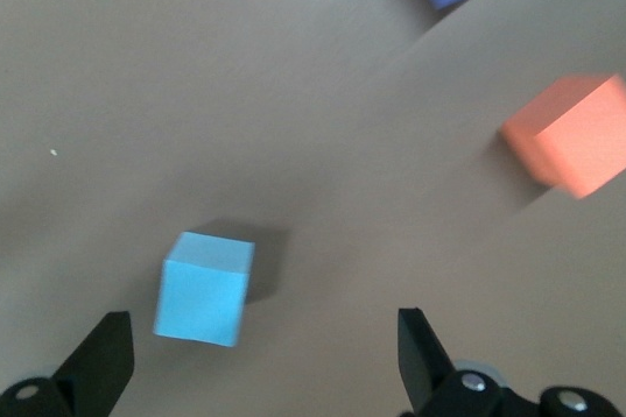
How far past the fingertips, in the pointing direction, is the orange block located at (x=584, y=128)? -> 15.0 cm
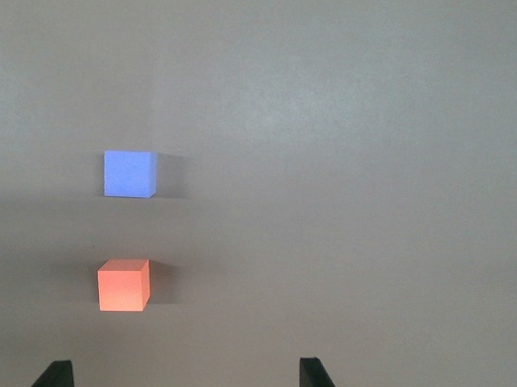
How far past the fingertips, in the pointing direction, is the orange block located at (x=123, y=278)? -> 37.3 cm
